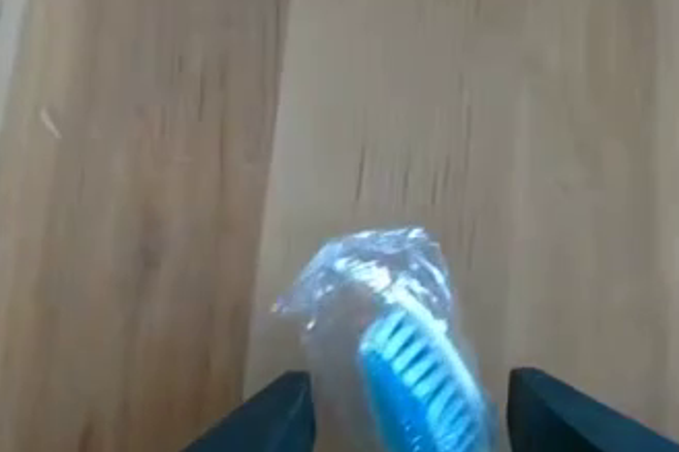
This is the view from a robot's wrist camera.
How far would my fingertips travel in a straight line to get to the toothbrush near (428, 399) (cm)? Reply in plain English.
Roughly 1.7 centimeters.
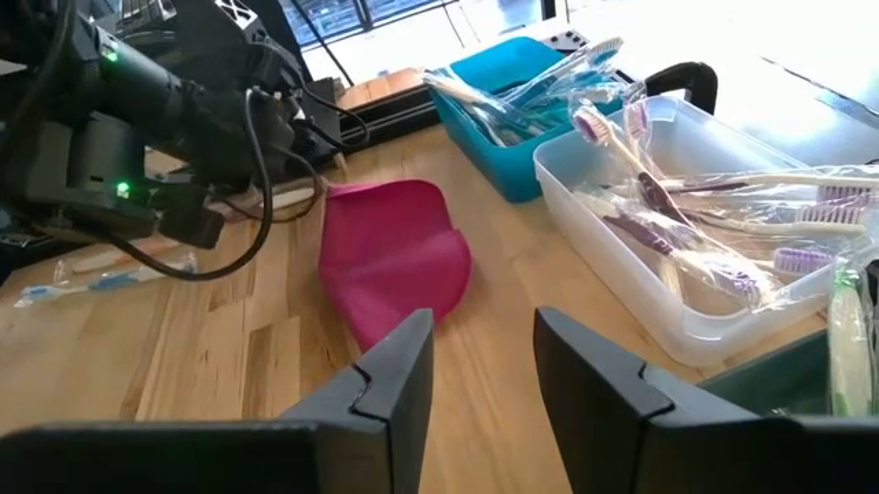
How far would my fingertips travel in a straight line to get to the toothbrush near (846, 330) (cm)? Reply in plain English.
Roughly 18.9 centimeters.
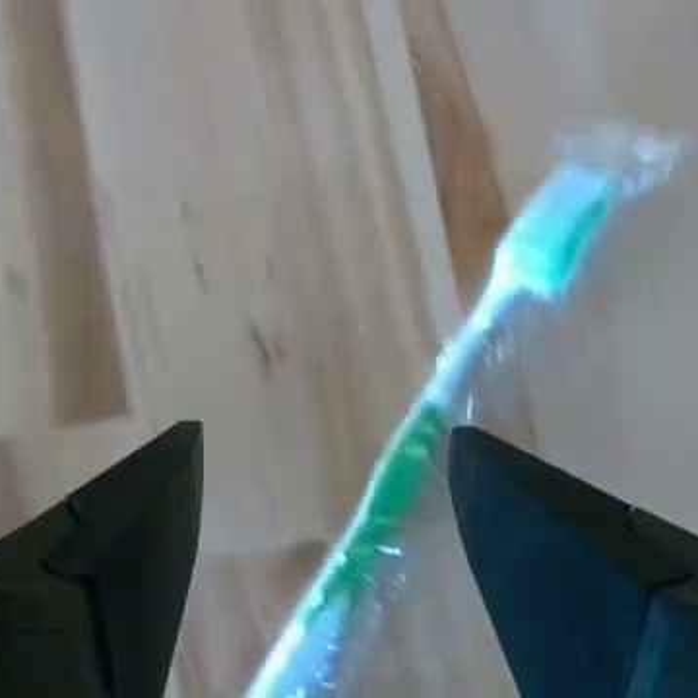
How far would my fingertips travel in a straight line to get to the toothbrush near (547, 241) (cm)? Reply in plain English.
Roughly 8.2 centimeters.
